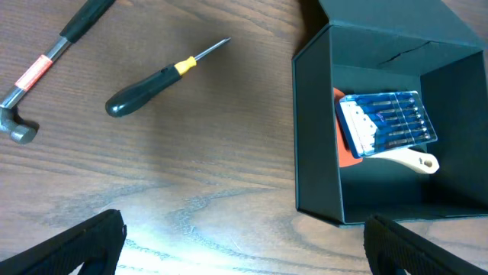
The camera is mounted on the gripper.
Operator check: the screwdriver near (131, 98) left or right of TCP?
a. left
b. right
a

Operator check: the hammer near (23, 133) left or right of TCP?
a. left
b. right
a

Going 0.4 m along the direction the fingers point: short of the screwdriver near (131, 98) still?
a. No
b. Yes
a

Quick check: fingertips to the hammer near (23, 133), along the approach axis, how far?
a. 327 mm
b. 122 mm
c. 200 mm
b

